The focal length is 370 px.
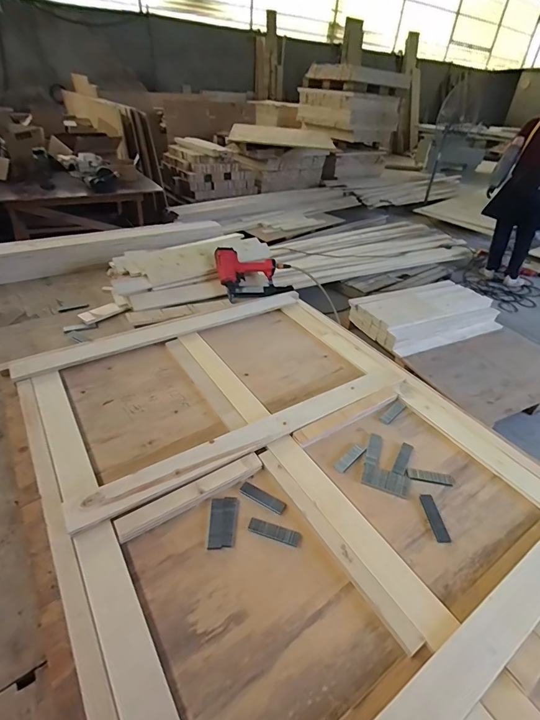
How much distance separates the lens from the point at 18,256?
4.675ft

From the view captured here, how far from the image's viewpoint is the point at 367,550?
723mm

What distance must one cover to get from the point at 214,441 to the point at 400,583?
473 mm

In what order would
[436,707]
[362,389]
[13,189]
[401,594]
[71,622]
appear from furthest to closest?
[13,189] > [362,389] > [401,594] > [71,622] > [436,707]

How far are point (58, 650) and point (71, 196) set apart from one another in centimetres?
251.9

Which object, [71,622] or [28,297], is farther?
[28,297]

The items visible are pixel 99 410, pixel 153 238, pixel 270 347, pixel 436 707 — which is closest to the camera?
pixel 436 707

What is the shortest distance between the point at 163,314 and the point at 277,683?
1.093 m

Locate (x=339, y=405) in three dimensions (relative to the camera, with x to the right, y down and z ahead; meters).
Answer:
(0.192, 0.125, 1.027)

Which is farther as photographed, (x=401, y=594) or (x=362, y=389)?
(x=362, y=389)

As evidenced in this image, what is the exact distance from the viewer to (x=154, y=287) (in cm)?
139.9

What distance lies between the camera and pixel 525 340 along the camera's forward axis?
92.11 inches

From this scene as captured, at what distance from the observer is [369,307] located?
91.10 inches

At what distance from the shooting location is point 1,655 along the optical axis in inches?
23.16

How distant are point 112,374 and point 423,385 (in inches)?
36.65

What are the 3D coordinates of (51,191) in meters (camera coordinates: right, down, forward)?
(-1.371, -1.059, 2.333)

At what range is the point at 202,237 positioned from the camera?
187.2 cm

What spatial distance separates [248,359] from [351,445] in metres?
0.425

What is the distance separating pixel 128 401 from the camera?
1026mm

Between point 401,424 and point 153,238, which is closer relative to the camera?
point 401,424

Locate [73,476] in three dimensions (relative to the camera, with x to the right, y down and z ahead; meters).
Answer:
(-0.411, 0.244, 0.777)

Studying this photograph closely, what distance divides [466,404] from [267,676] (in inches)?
64.60

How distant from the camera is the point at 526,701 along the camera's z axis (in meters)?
0.551
